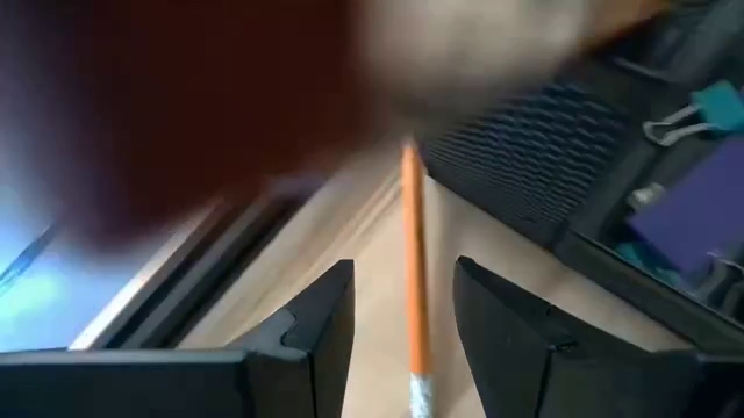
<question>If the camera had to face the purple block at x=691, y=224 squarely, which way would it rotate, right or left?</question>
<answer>Right</answer>
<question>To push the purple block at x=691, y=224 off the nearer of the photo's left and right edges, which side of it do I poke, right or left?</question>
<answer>Left</answer>
